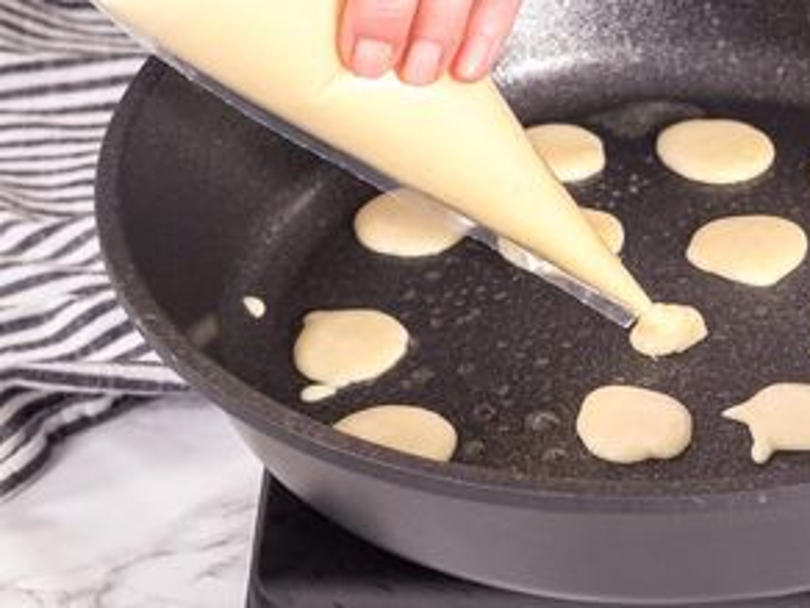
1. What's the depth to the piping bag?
About 92.3 centimeters.
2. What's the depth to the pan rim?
About 83.2 centimeters.
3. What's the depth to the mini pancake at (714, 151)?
About 108.5 centimeters.
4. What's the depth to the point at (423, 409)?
About 97.9 centimeters.
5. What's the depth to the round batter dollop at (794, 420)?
About 96.6 centimeters.
